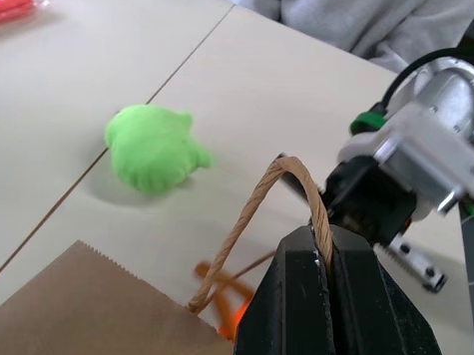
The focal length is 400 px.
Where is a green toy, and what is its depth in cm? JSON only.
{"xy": [154, 150], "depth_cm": 32.2}
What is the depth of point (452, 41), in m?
0.71
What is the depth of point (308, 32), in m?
0.77
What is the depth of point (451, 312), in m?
0.38
